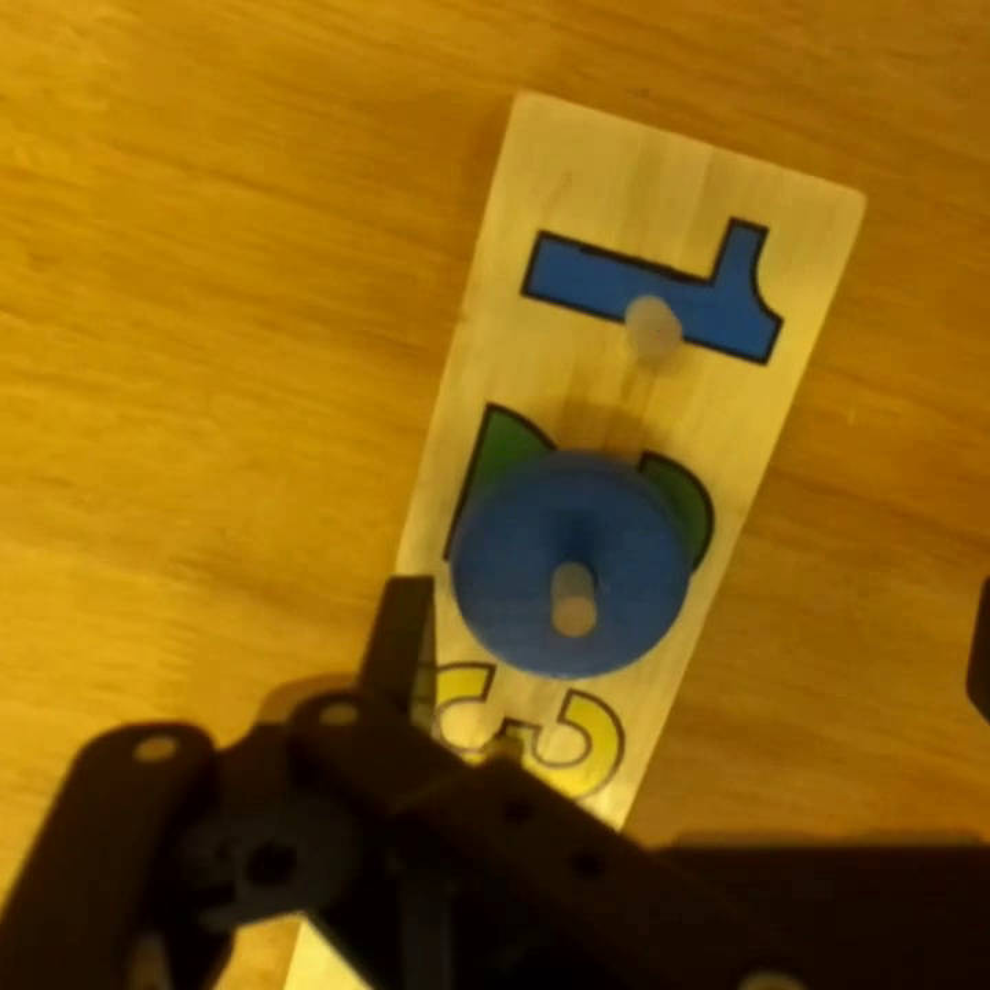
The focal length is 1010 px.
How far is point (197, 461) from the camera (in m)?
0.17
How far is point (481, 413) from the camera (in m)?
0.17
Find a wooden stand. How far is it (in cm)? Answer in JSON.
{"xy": [611, 153], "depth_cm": 15.2}
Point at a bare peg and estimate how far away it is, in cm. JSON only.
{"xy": [652, 330], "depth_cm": 16.2}
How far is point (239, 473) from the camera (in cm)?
17.4
